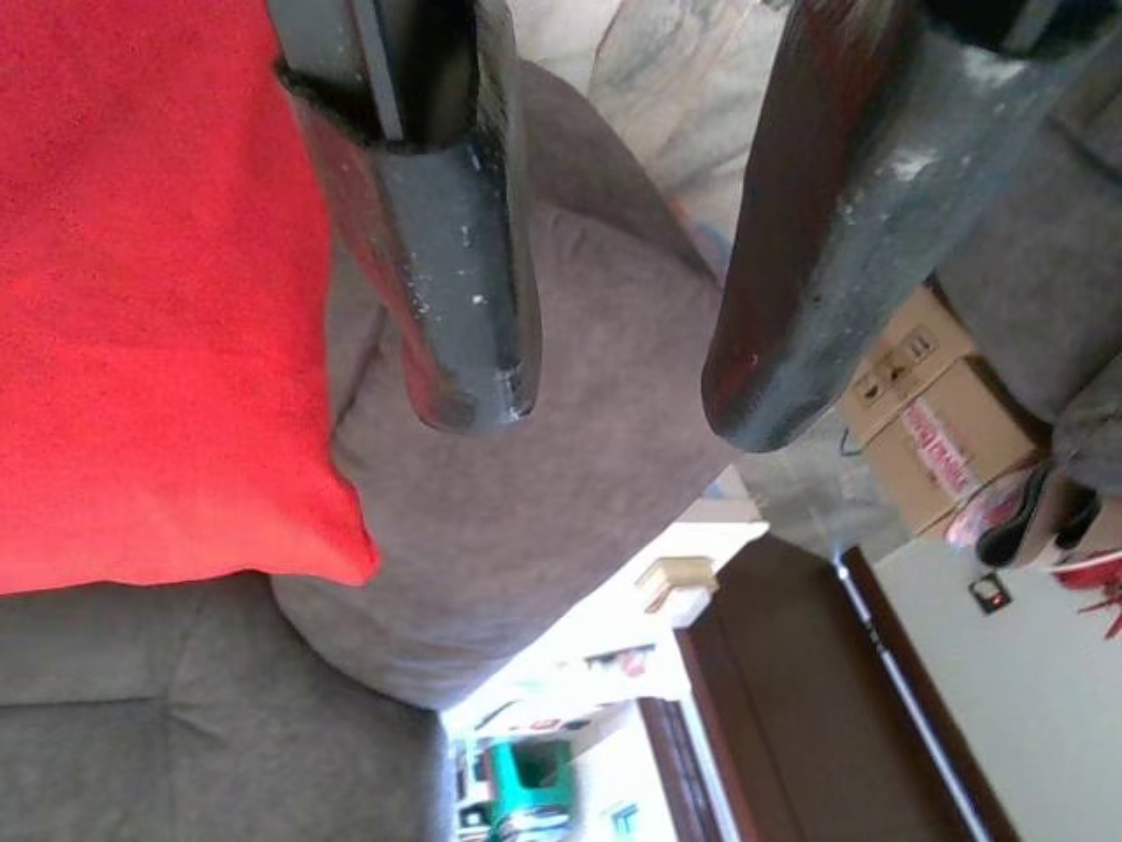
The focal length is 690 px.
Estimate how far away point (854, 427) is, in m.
1.18
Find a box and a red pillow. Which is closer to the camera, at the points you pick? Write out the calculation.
Box: pixel (956, 437), depth ≈ 102.5 cm
Red pillow: pixel (165, 223), depth ≈ 26.1 cm
Comparison: 26.1 < 102.5
Answer: red pillow
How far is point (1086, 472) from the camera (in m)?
0.75
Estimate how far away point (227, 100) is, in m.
0.28
